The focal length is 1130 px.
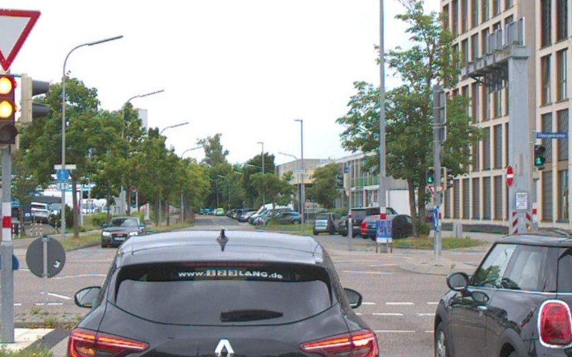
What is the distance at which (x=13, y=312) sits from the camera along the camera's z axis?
18514mm

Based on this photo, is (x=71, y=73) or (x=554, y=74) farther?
(x=554, y=74)

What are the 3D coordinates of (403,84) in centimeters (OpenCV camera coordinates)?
(620, -473, 6008)

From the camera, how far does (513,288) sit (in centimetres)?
869

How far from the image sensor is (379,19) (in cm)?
4672

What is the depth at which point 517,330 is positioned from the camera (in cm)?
788

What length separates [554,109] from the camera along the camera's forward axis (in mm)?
71173

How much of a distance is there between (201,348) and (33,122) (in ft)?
169

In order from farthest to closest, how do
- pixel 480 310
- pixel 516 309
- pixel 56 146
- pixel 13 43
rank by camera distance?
pixel 56 146
pixel 13 43
pixel 480 310
pixel 516 309

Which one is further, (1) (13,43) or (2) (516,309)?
(1) (13,43)

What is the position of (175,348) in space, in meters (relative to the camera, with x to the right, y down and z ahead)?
(-0.52, 0.76, 5.28)

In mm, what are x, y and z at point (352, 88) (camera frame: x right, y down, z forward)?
(3511, -4535, 59927)

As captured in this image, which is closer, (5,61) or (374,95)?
(5,61)

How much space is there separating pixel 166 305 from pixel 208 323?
213 millimetres

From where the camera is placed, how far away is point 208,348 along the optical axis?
17.4 ft

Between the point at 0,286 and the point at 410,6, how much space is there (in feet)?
123

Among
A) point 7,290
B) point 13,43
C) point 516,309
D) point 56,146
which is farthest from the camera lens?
point 56,146

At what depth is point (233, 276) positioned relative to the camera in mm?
5385

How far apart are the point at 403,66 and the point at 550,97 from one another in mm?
14981

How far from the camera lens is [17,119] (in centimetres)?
6586

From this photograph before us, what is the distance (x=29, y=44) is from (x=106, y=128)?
43.6 m

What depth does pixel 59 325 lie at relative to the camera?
15.7 metres

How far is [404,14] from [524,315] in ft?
169
